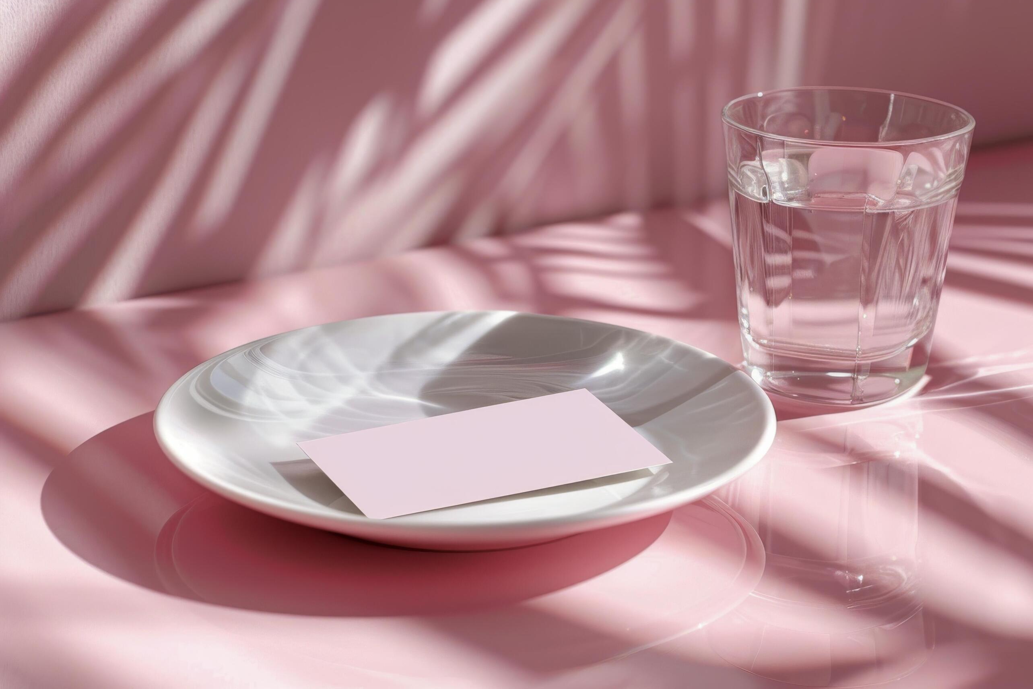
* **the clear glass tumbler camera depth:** 53.1 cm
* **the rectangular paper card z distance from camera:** 48.0 cm
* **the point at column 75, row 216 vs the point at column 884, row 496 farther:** the point at column 75, row 216
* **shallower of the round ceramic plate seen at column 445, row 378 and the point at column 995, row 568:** the point at column 995, row 568
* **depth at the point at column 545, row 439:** 48.6 cm
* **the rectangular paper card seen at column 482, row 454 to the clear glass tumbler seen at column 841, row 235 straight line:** 13.1 cm
